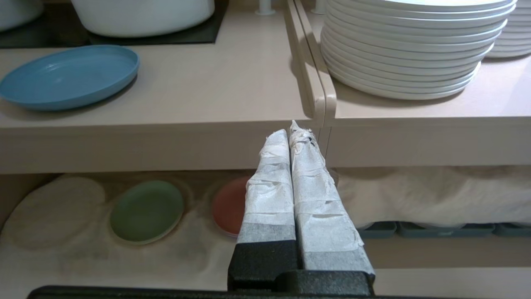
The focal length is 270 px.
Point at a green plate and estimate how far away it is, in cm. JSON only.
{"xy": [148, 210], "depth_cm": 74.7}
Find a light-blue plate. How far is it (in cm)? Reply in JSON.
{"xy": [72, 78], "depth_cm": 42.6}
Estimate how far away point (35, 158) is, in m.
0.394
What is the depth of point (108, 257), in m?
0.671
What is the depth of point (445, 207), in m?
0.651
